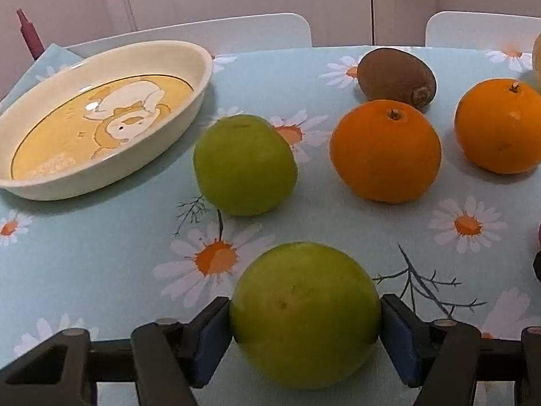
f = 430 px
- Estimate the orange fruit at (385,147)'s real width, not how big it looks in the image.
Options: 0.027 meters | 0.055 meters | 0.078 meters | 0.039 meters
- 0.055 meters
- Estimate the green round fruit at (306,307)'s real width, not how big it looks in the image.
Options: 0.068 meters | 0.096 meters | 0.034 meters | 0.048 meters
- 0.048 meters
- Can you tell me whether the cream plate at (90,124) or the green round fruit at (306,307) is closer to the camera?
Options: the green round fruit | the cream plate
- the green round fruit
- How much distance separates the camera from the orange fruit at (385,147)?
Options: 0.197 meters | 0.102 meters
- 0.197 meters
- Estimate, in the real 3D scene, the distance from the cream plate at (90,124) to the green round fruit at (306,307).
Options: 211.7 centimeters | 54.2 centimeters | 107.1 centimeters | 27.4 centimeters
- 27.4 centimeters
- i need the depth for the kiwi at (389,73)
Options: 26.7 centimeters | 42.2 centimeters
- 26.7 centimeters
